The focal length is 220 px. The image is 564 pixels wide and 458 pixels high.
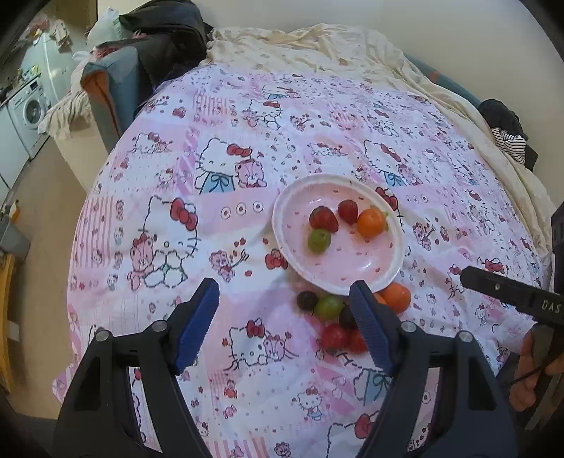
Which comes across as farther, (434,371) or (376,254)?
(376,254)

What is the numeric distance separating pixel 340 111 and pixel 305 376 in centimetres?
56.6

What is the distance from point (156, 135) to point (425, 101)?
107.2 cm

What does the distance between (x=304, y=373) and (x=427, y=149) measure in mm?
594

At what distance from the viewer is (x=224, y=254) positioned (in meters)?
0.27

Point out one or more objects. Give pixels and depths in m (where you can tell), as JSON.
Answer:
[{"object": "pink plate", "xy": [370, 261], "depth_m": 0.292}, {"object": "green grape", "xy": [319, 240], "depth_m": 0.273}, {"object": "orange", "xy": [371, 222], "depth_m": 0.294}, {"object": "washing machine", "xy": [30, 109]}, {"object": "cream sheet", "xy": [317, 46], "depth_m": 0.955}, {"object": "bedspread", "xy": [212, 176], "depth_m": 0.309}]

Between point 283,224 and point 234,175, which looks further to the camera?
point 234,175

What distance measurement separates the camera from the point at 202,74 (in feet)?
1.50

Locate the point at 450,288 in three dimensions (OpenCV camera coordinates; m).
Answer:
(0.264, 0.099, 0.257)

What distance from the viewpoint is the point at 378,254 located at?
0.30 meters

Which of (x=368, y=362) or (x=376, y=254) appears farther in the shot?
(x=376, y=254)

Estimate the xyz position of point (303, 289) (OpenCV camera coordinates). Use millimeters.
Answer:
(24, 77, 253)

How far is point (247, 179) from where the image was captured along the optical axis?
0.32 m

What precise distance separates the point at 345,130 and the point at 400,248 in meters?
0.31

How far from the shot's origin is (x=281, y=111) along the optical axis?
1.510 feet

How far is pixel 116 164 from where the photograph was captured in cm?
25.7

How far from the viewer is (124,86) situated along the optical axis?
0.953 ft

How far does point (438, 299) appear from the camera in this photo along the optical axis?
255 mm
